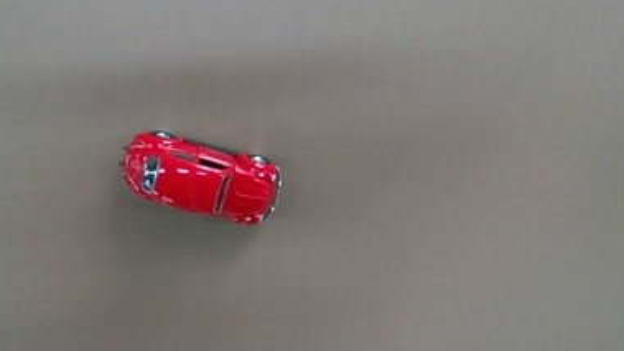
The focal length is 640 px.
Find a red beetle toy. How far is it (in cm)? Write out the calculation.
Location: (201, 177)
Edge pixels: (123, 159), (276, 197)
Size in the image = √((276 − 123)² + (197 − 159)²) = 158 px
Physical size ≈ 10.3 cm
Depth = focal length × physical size ÷ size in the image = 640 × 10.3 ÷ 158 = 41.7 cm
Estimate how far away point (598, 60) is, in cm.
43.8
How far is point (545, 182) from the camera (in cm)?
46.2
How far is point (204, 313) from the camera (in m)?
0.486
